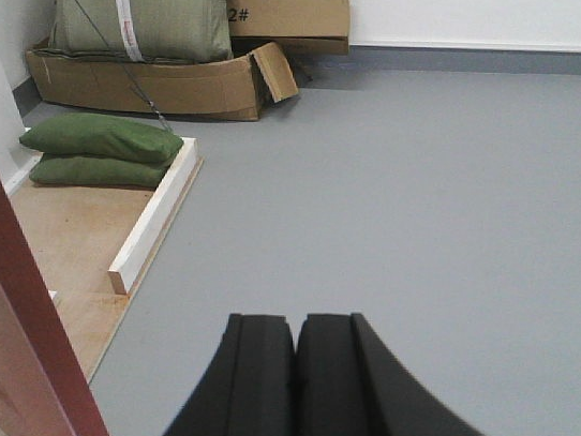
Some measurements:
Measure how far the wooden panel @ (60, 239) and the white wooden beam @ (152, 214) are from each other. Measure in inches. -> 11
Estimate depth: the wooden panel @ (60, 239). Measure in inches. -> 61
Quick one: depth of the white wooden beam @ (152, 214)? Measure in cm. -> 151
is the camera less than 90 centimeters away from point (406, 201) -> No.
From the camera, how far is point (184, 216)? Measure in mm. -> 1652
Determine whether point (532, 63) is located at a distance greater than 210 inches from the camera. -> No.
